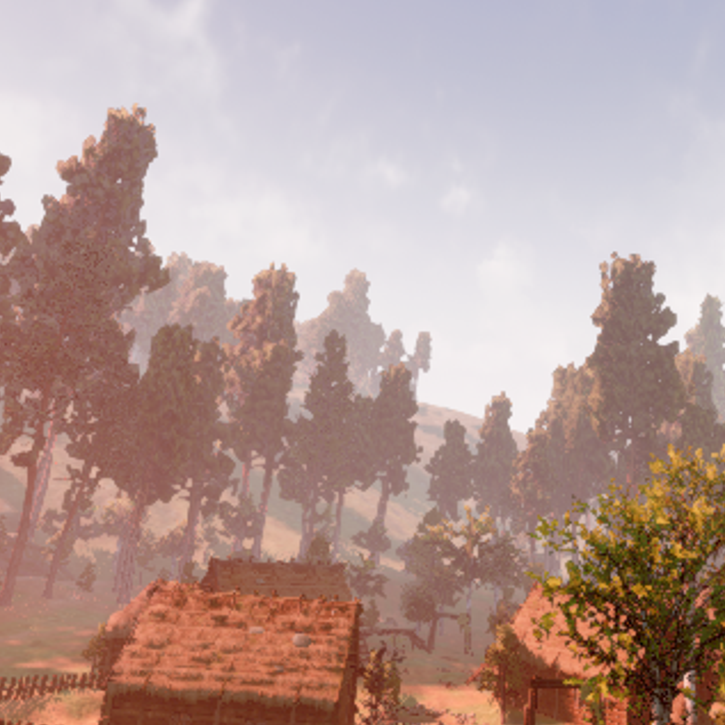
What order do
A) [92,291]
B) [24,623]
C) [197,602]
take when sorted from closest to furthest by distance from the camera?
[197,602] < [24,623] < [92,291]

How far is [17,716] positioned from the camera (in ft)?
154

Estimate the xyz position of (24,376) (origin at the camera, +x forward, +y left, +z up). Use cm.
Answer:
(7656, 3146, -78)

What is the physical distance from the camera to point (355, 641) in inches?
1870

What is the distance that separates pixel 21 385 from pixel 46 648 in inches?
1095

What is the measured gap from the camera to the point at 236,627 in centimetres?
4561

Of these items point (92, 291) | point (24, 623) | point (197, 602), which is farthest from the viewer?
point (92, 291)

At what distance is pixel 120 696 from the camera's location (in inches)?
1705

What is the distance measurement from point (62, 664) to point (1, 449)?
23.2 m

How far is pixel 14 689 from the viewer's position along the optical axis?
4816 centimetres

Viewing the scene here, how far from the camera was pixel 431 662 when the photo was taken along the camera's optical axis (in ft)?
227

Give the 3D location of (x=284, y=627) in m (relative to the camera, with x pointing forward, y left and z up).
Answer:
(45.42, 3.94, -15.19)

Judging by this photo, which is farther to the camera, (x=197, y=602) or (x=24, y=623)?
(x=24, y=623)

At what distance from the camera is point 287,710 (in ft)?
138

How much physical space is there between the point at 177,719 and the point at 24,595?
43.5m

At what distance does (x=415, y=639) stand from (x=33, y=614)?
35383 millimetres

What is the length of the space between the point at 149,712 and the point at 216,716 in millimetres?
3567

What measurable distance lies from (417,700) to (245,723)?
59.2 feet

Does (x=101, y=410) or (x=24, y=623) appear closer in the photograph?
(x=24, y=623)

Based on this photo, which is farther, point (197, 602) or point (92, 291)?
point (92, 291)

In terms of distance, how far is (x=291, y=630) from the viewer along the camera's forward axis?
4514 centimetres

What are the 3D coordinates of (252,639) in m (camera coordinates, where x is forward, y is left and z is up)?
(44.83, 5.66, -15.52)

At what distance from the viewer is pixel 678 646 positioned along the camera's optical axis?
2028cm
